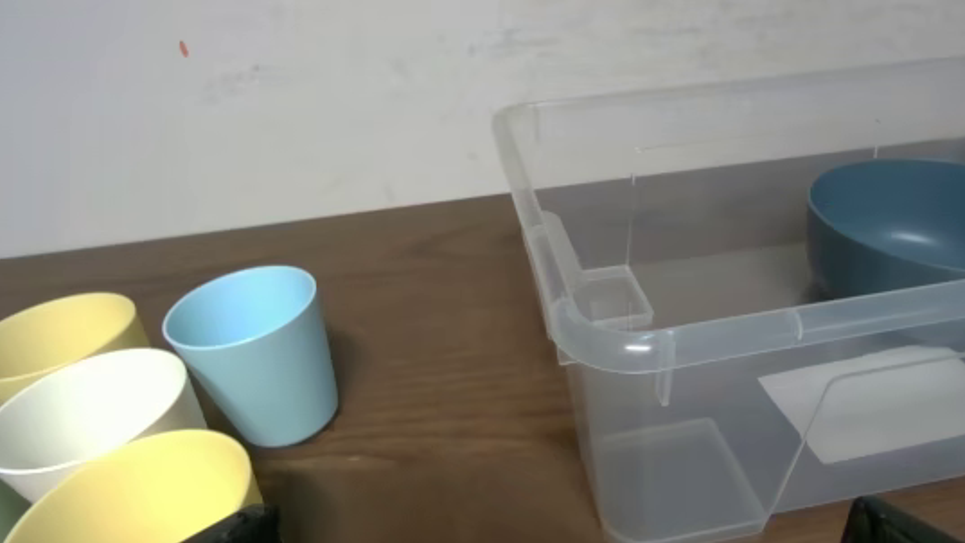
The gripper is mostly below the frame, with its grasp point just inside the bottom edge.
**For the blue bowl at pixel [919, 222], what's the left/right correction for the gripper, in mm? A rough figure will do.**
270 millimetres to the right.

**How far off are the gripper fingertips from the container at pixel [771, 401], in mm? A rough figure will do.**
140 millimetres from the fingertips.

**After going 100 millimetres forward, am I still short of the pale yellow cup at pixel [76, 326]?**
Yes.

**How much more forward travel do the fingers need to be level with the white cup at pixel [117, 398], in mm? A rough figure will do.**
Close to 167 millimetres.

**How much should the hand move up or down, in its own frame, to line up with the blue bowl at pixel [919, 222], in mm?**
In the tool frame, the vertical correction needed to align with the blue bowl at pixel [919, 222] is 47 millimetres down.

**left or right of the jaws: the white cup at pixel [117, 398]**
The white cup at pixel [117, 398]? left.

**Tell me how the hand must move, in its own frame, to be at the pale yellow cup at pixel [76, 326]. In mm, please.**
Go 263 millimetres to the left, 70 millimetres down and 216 millimetres forward.

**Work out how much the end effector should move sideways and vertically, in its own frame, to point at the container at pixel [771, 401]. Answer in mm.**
To line the gripper up with the container at pixel [771, 401] in its own frame, it should move 81 millimetres to the right and 45 millimetres down.

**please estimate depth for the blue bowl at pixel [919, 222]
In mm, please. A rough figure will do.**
423 millimetres from the camera.

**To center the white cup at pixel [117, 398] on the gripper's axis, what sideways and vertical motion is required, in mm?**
The sideways and vertical offset from the gripper's axis to the white cup at pixel [117, 398] is 212 millimetres to the left and 85 millimetres down.

